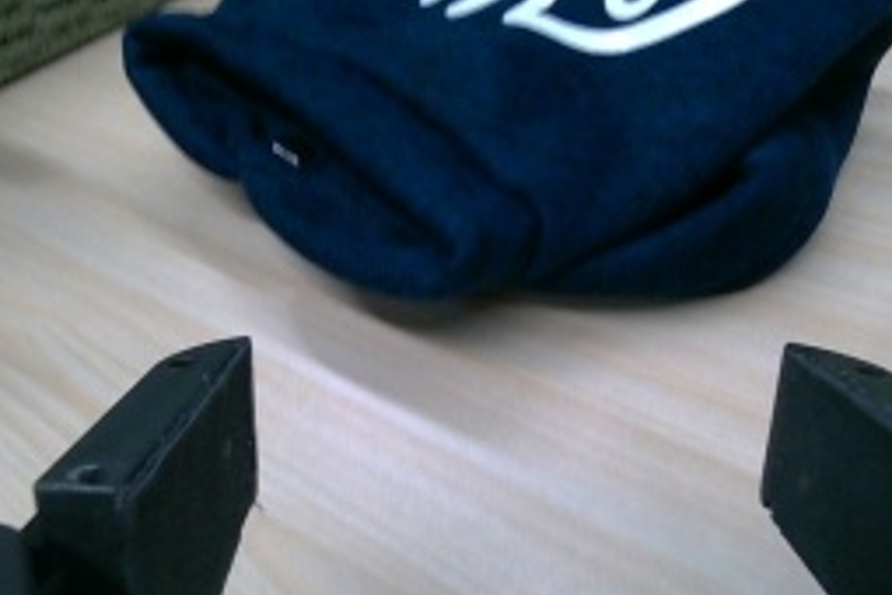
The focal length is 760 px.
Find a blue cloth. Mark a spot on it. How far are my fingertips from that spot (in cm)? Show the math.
Where the fingertips would meet: at (496, 373), depth ~ 11.2 cm
Blue cloth: at (515, 99), depth ~ 20.2 cm
Forward = object depth - fingertip depth = 20.2 - 11.2 = 9.0 cm
Right of the fingertips ~ 1.2 cm
Down from the fingertips ~ -6.7 cm
Distance = sqrt(forward**2 + right**2 + down**2) = sqrt(9.0**2 + 1.2**2 + (-6.7)**2) = 11.3 cm
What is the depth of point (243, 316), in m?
0.21
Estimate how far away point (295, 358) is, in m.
0.20
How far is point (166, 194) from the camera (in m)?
0.27
